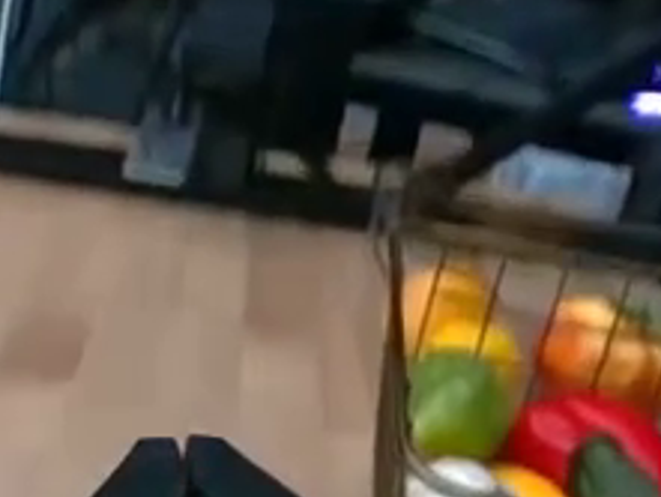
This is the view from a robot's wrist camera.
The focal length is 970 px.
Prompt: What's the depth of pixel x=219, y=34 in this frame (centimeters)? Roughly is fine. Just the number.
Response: 74

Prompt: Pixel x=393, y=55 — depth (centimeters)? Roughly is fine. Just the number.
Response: 112

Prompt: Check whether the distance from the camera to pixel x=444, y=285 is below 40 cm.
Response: no

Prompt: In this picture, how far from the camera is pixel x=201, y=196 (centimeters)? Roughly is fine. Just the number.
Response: 78

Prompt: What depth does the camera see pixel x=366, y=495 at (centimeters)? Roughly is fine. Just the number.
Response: 47

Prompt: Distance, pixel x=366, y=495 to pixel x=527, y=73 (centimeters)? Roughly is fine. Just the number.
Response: 73

